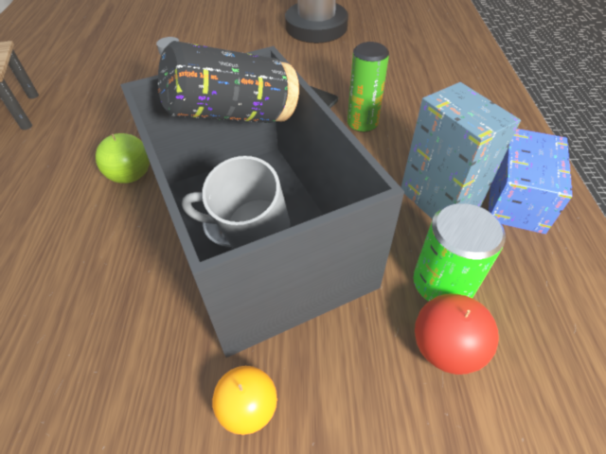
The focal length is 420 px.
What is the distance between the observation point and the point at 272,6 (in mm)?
1018

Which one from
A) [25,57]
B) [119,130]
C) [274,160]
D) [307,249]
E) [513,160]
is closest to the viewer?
[307,249]

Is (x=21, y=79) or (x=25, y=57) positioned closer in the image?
(x=21, y=79)

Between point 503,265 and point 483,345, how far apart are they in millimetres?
171

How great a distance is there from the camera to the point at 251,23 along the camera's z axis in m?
0.963

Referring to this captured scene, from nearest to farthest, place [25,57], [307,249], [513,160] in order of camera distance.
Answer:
[307,249] → [513,160] → [25,57]

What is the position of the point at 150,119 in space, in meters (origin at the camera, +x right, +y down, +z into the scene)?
(-0.198, -0.139, 0.543)

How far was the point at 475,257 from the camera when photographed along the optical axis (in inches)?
16.31

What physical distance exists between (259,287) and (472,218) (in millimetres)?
234

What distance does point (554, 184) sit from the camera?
0.520 meters

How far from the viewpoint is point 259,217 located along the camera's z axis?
423 mm

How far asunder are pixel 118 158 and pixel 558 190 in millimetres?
576

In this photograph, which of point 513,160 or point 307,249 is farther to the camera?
point 513,160

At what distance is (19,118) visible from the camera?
2.316ft

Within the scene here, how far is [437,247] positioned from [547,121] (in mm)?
1628

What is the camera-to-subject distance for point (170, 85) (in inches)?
17.23

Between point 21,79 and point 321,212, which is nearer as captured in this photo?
point 321,212

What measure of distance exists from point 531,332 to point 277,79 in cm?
40.7

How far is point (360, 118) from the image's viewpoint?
2.245 ft

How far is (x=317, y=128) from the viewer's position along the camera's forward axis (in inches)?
19.60

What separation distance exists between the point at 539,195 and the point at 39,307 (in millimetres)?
626

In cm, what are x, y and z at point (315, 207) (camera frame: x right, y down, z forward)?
(1.8, -2.8, 59.8)

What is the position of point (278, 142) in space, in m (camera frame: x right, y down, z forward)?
(-0.038, -0.133, 0.662)
